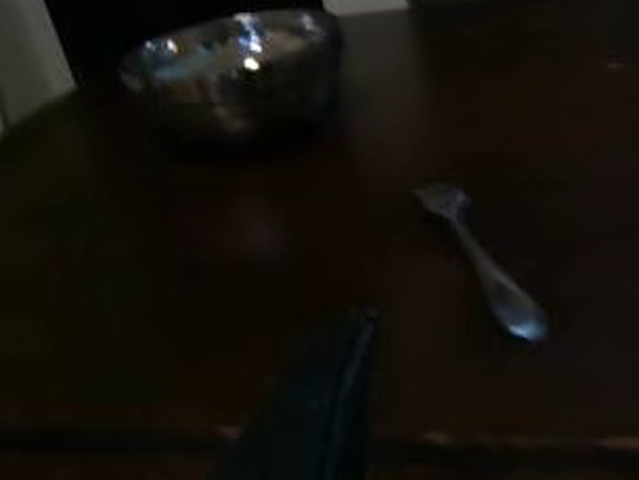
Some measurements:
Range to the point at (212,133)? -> 61.1 cm
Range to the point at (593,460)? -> 30.2 cm
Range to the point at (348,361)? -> 9.4 cm
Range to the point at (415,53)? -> 78.9 cm
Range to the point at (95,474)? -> 39.5 cm
